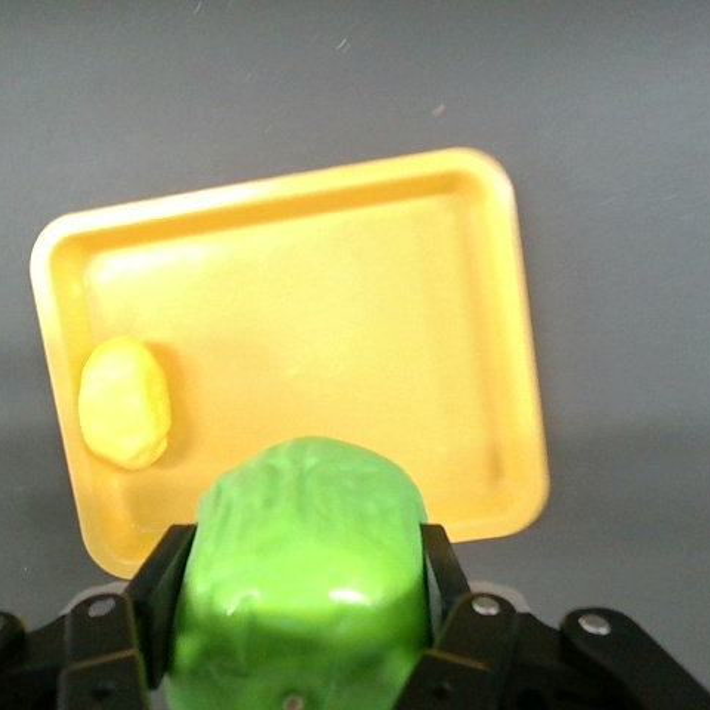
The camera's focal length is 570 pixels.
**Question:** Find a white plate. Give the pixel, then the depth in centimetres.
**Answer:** I'd need a view that shows the white plate, and this one doesn't.

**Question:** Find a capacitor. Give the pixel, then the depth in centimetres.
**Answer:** I don't see the capacitor anywhere in the frame.

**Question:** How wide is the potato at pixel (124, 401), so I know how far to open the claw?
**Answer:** 5.9 cm

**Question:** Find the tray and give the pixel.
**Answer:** (329, 326)

